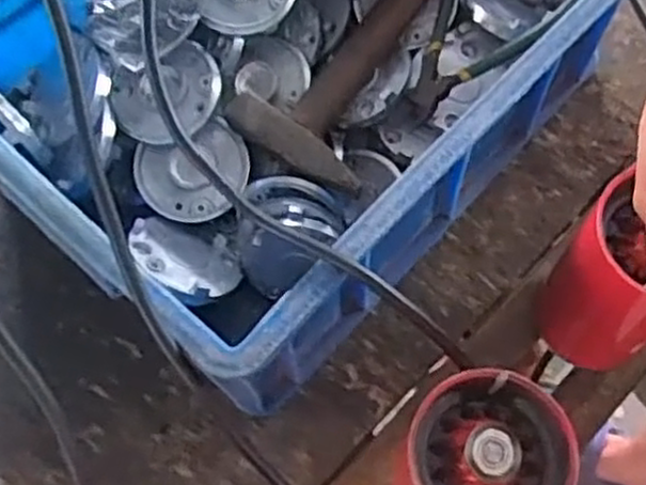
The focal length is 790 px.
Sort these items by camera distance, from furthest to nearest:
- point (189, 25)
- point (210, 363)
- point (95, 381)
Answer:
1. point (95, 381)
2. point (189, 25)
3. point (210, 363)

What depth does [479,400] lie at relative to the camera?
0.396 m

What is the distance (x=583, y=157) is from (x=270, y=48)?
10.04 inches

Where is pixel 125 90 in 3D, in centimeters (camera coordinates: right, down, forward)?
(-13.2, -10.2, 53.1)

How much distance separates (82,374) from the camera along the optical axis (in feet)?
1.788

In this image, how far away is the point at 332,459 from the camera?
1.716 ft

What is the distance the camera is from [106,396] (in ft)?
1.778

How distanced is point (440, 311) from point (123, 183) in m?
0.242

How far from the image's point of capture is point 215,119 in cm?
54.8

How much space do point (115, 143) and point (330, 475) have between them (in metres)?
0.262

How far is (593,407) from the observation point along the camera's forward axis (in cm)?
52.7

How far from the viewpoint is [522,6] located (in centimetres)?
57.6

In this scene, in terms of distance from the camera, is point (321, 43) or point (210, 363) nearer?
point (210, 363)

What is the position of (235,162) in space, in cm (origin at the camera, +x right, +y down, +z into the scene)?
(-5.9, -5.5, 53.8)

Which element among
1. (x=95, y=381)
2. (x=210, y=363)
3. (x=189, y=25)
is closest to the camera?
(x=210, y=363)

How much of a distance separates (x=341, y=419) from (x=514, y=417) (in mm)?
163

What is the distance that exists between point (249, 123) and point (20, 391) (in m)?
0.236

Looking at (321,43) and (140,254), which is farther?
(321,43)

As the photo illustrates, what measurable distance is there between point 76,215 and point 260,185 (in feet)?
0.428

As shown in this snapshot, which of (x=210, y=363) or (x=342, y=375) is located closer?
(x=210, y=363)

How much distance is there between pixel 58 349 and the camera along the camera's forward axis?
54.6 cm

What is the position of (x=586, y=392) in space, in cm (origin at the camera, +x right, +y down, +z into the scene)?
(17.9, 10.1, 53.0)

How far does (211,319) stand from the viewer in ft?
1.754
